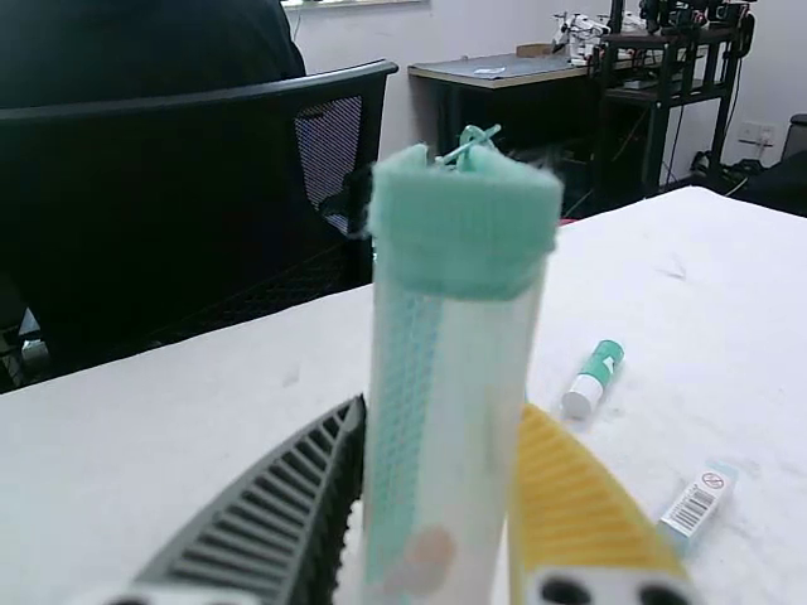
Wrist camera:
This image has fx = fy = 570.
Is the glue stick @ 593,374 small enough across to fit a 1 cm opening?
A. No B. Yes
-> A
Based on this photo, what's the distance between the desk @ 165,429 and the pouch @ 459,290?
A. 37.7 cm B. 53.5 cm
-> A
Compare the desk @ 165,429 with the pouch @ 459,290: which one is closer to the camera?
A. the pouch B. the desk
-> A
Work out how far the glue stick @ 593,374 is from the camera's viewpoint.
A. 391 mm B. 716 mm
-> A
